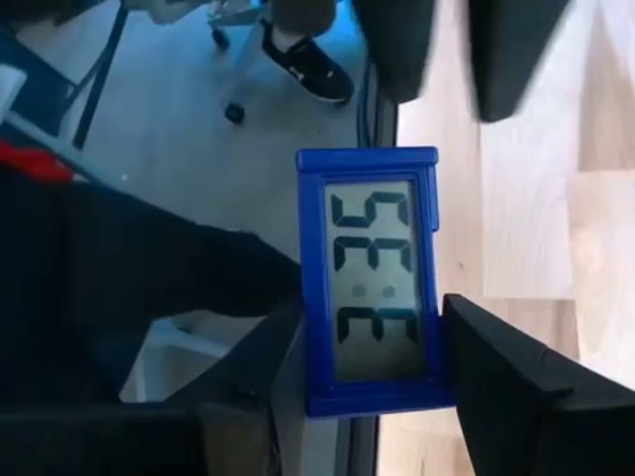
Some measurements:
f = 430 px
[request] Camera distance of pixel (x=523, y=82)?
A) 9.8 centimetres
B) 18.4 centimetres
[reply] A
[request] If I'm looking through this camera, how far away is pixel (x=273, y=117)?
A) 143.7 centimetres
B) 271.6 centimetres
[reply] A
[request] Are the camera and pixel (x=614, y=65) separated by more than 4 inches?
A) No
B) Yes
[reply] B
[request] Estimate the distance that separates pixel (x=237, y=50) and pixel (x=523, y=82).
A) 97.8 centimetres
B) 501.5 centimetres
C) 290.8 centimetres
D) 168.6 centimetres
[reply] D
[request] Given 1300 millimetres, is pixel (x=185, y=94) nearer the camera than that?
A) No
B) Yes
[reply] A
